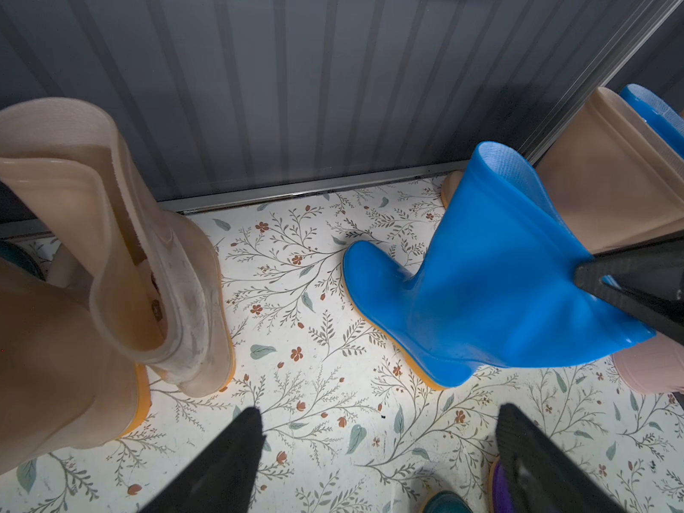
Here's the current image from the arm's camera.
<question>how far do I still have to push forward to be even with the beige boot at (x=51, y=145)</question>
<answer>About 4.3 in</answer>
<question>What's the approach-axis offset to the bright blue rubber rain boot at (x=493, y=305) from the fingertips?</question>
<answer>About 5.4 in</answer>
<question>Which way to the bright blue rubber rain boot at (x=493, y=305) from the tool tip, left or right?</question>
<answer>Right</answer>
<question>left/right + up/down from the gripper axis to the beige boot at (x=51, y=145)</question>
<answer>Left by 7.3 in, then up by 2.6 in</answer>
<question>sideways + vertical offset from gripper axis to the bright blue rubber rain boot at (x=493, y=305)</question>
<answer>Right by 3.9 in, then down by 2.3 in</answer>
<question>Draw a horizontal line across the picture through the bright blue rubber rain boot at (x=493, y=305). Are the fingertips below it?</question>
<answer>Yes</answer>
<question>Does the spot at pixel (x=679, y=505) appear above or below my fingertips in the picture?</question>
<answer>Below</answer>
